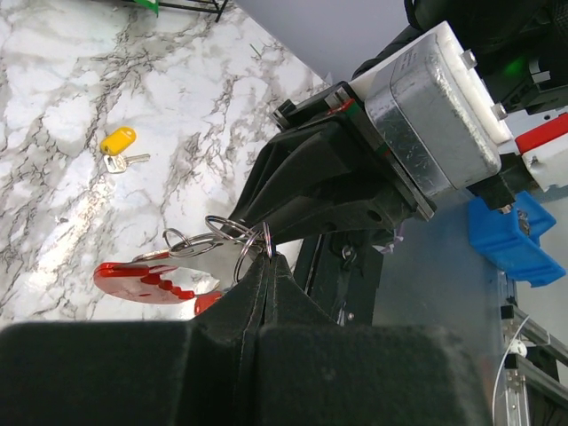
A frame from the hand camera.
viewer distance to the point at (238, 100): 0.55 m
distance camera to the point at (298, 186): 0.18 m
the point at (139, 99) range from camera: 0.45 m
the point at (374, 188) range from camera: 0.16 m
